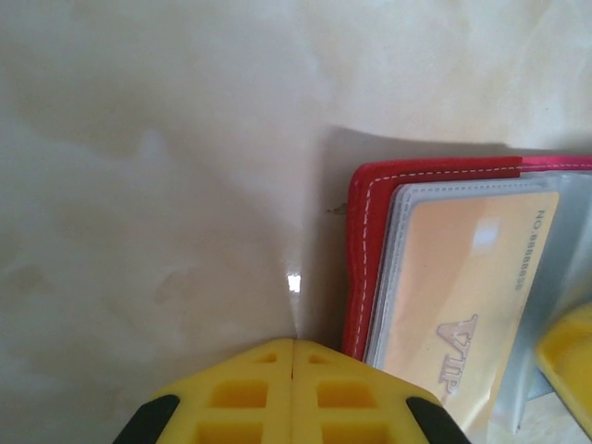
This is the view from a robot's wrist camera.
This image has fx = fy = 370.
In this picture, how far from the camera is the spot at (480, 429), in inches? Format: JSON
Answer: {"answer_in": 5.1}
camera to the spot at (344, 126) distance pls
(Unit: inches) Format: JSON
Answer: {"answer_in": 3.1}
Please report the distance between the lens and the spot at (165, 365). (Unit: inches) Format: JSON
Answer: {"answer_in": 3.1}
